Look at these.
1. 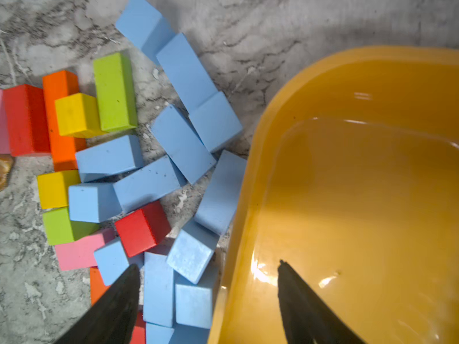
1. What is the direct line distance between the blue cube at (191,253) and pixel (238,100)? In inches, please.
4.8
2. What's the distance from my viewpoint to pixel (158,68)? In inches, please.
6.8
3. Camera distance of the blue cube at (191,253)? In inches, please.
5.8
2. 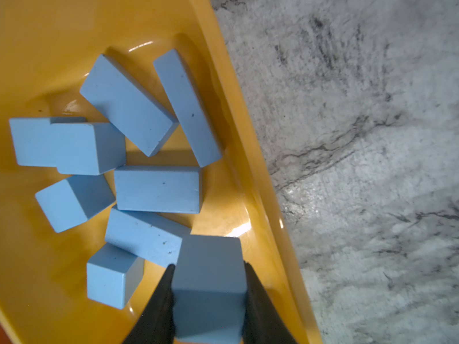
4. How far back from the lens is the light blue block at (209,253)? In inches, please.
3.4
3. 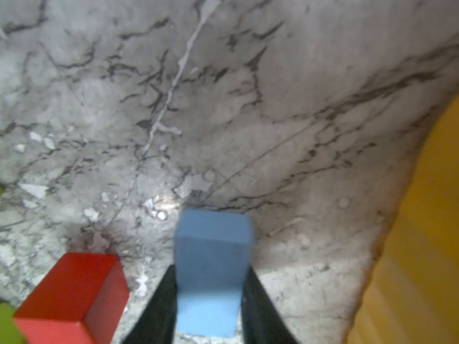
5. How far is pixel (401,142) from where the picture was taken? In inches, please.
2.8
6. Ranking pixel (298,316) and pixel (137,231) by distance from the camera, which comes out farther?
pixel (298,316)
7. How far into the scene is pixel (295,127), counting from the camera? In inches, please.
2.7
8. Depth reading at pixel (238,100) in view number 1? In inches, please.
6.5
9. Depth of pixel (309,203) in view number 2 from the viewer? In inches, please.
5.7
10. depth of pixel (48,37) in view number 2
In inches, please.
3.6
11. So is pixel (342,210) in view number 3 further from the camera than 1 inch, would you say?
yes
